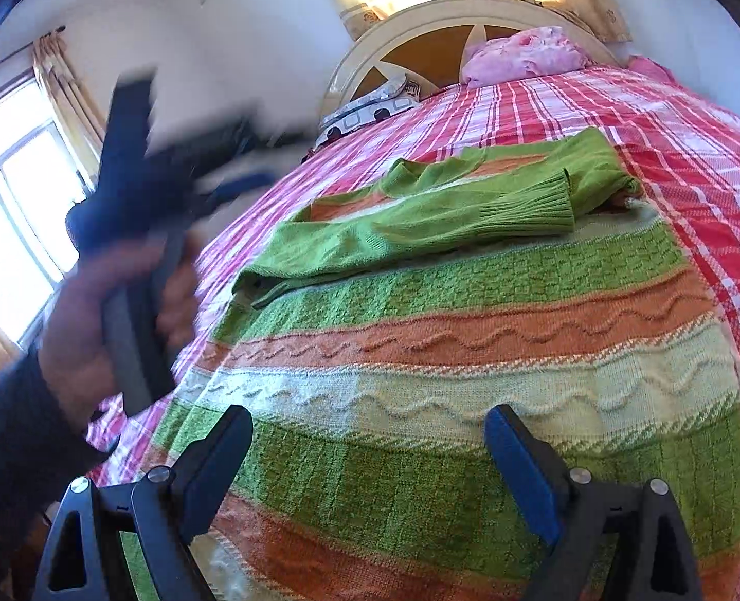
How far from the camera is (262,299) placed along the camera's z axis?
31.6 cm

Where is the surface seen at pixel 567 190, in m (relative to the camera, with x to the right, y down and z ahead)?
(0.130, -0.075, 0.171)

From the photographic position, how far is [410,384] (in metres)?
0.136

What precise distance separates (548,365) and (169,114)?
7.607 ft

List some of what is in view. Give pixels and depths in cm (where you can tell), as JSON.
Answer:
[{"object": "patterned pillow", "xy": [379, 105], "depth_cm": 136.2}, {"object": "bright window", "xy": [8, 223]}, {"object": "knitted sweater", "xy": [467, 338], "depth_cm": 14.2}, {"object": "cream headboard", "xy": [415, 23]}, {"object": "pink pillow", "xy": [524, 54]}]

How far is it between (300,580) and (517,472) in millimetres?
96

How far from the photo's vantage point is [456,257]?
0.645 feet

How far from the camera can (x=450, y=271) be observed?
0.189 meters

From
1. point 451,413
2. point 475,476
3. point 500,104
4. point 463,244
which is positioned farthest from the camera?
point 500,104

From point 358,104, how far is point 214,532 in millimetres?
1714

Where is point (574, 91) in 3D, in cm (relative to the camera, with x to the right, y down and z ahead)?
(47.5, -49.8, 49.7)

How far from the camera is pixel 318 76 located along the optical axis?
1.631m

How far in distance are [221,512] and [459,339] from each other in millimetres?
161

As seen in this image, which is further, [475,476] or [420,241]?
[420,241]

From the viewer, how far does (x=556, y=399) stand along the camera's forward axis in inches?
3.83

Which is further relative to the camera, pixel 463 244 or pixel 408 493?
pixel 463 244

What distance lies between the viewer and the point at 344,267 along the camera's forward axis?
0.244m

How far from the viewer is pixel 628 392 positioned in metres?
0.080
